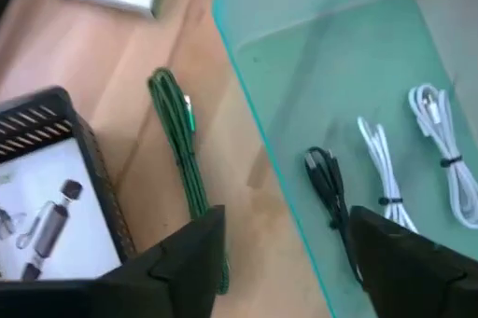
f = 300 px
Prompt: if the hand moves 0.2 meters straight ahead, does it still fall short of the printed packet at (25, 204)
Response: no

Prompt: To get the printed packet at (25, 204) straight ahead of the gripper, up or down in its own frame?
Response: down

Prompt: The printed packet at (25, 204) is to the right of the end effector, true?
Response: no

